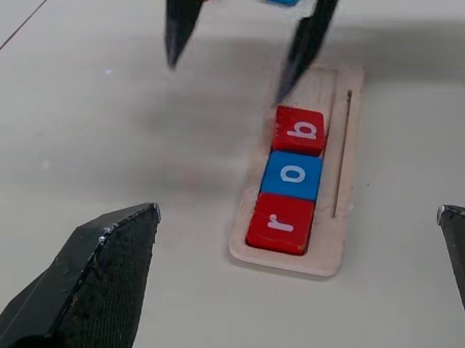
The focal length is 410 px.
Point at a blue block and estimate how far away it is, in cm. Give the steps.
Location: (293, 175)
Edges: (265, 170), (319, 180)
Span in pixels = sqrt((319 - 265)^2 + (180 - 170)^2) = 55 px
Actual span ≈ 3.1 cm
Depth = focal length * actual span / span in pixels = 410 * 3.1 / 55 = 23.1 cm
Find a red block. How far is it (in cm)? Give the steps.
Location: (281, 221)
Edges: (251, 218), (310, 229)
Span in pixels = sqrt((310 - 251)^2 + (229 - 218)^2) = 60 px
Actual span ≈ 3.1 cm
Depth = focal length * actual span / span in pixels = 410 * 3.1 / 60 = 21.2 cm
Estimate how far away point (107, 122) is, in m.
0.264
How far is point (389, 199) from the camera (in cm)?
23.1
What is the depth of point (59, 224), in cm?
21.9
